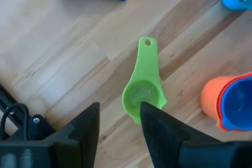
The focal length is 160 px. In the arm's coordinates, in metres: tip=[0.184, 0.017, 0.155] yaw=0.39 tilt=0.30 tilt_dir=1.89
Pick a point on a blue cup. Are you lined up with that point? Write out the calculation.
Blue cup: pixel (242, 103)
Spot straight below the gripper: (111, 89)
Offset right in the image ≈ 0.206 m
Offset up in the image ≈ -0.021 m
Image right, in the arm's axes = (cos(yaw), sin(yaw)) = (cos(0.39), sin(0.39)) = (0.925, 0.380)
Image up, in the arm's axes = (-sin(yaw), cos(yaw)) = (-0.380, 0.925)
Move = offset right × image right + offset up × image up = 0.206 × (0.925, 0.380) + (-0.021) × (-0.380, 0.925) = (0.199, 0.059) m
Target = tip + move = (0.184, 0.017) + (0.199, 0.059) = (0.383, 0.076) m
Length of the move = √(0.199² + 0.059²) = 0.208 m
Lined up (within 0.02 m)? 0.208 ≥ 0.02, so no
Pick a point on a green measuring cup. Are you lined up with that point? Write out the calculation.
Green measuring cup: pixel (142, 92)
Spot straight below the gripper: (111, 89)
Offset right in the image ≈ 0.052 m
Offset up in the image ≈ -0.006 m
Image right, in the arm's axes = (cos(yaw), sin(yaw)) = (cos(0.39), sin(0.39)) = (0.925, 0.380)
Image up, in the arm's axes = (-sin(yaw), cos(yaw)) = (-0.380, 0.925)
Move = offset right × image right + offset up × image up = 0.052 × (0.925, 0.380) + (-0.006) × (-0.380, 0.925) = (0.050, 0.014) m
Target = tip + move = (0.184, 0.017) + (0.050, 0.014) = (0.234, 0.031) m
Length of the move = √(0.050² + 0.014²) = 0.052 m
Lined up (within 0.02 m)? 0.052 ≥ 0.02, so no
